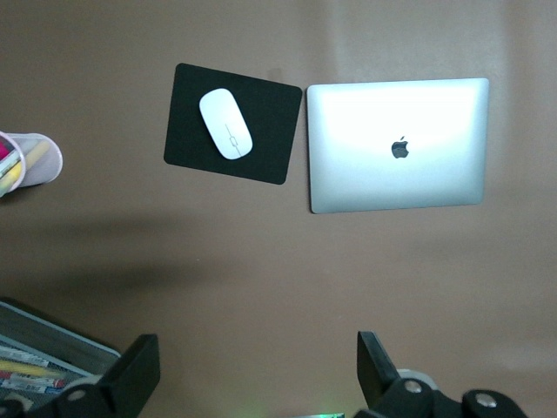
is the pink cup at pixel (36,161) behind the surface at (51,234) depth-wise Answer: nope
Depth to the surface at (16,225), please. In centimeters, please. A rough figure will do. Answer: It's 57 centimeters away.
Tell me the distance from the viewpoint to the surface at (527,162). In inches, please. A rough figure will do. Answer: That's 23 inches.
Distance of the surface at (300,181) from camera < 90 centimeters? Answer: yep
